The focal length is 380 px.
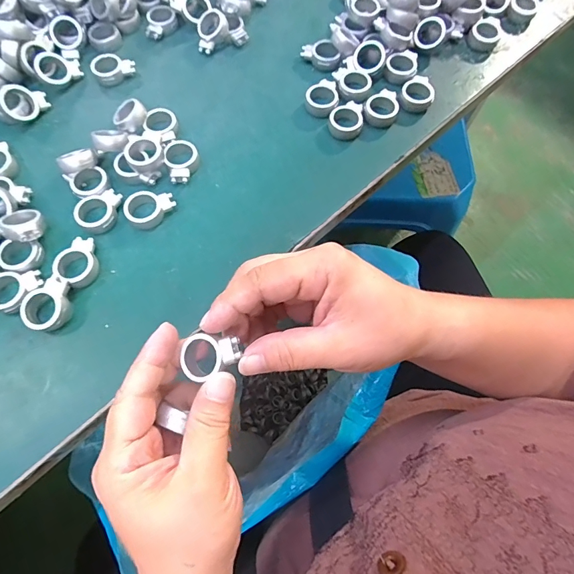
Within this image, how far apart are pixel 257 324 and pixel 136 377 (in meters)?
0.07

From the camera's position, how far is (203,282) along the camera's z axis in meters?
0.25

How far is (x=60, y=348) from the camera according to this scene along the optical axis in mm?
234

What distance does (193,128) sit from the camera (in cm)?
29.9

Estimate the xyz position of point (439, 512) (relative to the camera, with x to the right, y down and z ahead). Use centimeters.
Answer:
(7.4, 11.0, 18.5)

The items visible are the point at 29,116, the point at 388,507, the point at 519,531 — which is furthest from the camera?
the point at 29,116

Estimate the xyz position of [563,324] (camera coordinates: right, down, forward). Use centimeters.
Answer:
(18.2, 2.4, 24.9)

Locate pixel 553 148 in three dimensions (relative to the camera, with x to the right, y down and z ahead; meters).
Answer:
(0.824, -0.427, 1.170)

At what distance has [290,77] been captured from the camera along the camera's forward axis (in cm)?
31.9

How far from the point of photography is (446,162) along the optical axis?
0.59m

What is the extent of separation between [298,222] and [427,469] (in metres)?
0.17

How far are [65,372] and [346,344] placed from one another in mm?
170

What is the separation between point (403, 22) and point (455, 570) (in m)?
0.37

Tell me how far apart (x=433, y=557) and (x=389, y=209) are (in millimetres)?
482

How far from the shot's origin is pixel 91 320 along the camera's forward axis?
0.24 metres

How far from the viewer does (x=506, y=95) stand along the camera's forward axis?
123.0cm

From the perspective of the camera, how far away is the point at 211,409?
19.0 cm

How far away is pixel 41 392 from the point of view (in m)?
0.22

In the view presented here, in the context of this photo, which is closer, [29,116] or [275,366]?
[275,366]

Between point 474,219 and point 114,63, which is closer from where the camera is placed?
point 114,63

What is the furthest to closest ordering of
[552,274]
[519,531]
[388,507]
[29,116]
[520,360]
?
[552,274], [29,116], [520,360], [388,507], [519,531]

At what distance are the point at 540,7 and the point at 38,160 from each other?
443 millimetres

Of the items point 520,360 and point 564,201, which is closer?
point 520,360
